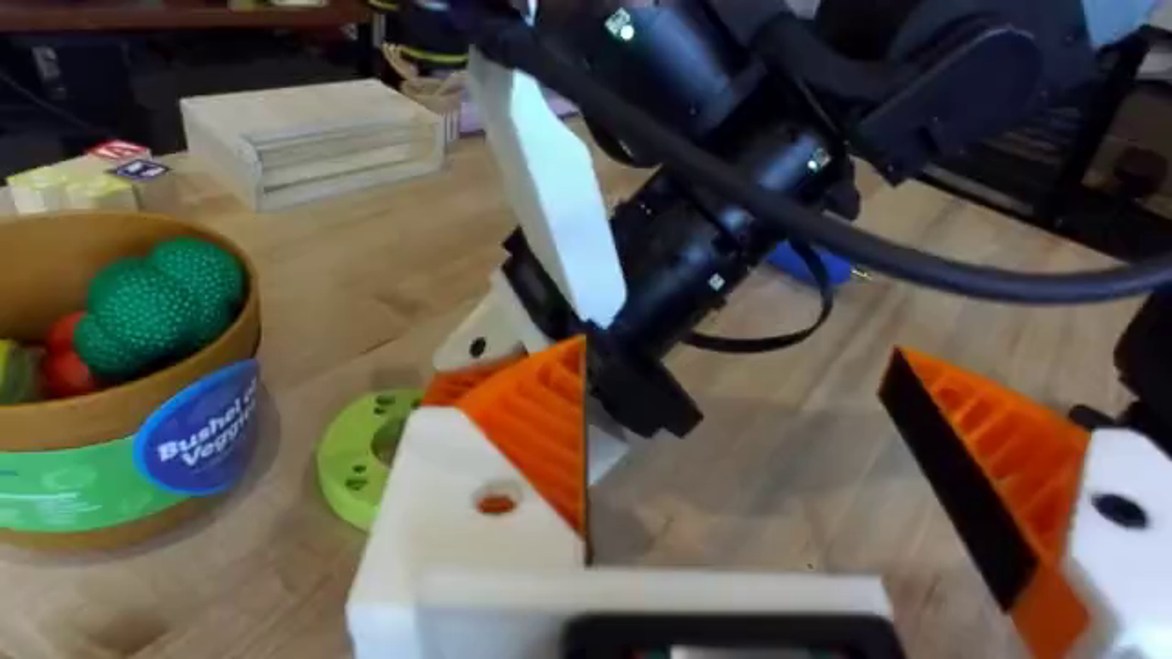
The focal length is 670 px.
[INFO] farther of the wooden box at (299, 145) and the blue label at (193, 440): wooden box
[INFO] the wooden box at (299, 145) size along longest axis (centimetres): 20.5
